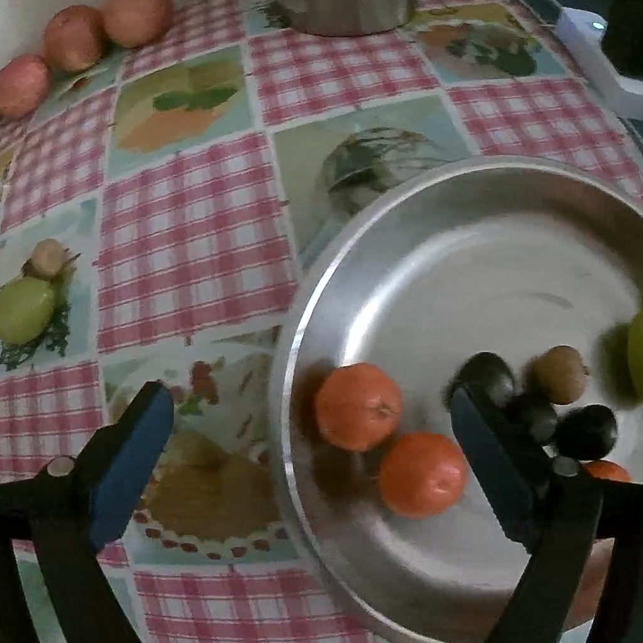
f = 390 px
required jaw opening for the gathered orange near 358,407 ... 0.04 m
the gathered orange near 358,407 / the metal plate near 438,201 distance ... 0.10 m
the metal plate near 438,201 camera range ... 0.17 m
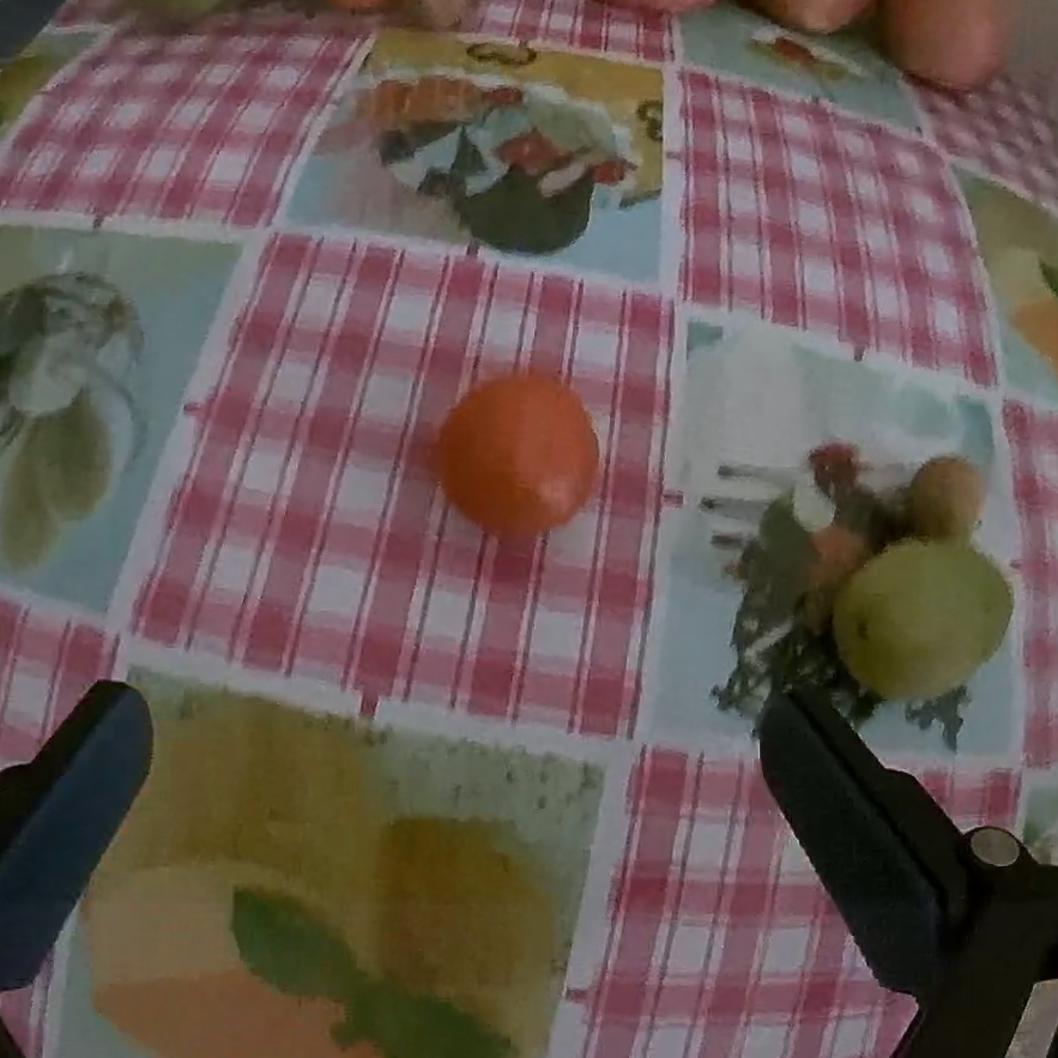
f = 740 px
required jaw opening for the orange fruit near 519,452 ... 0.04 m
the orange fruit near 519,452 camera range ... 0.15 m
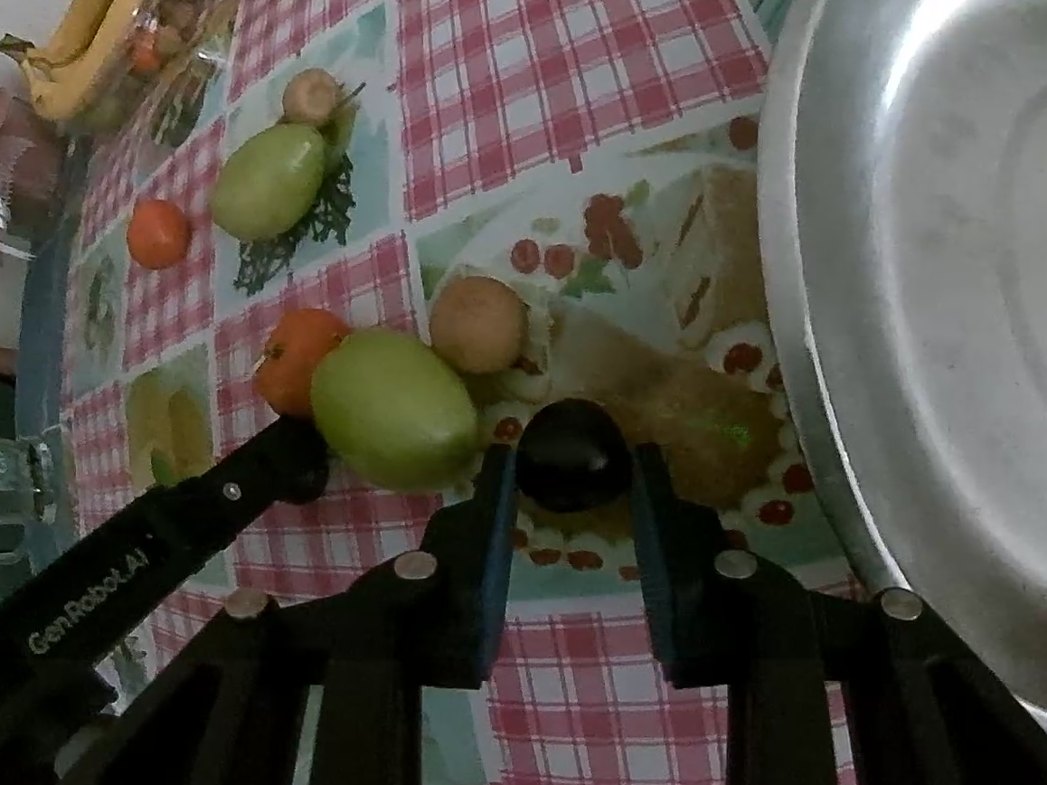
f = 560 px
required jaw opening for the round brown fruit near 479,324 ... 0.03 m
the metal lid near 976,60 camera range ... 0.11 m
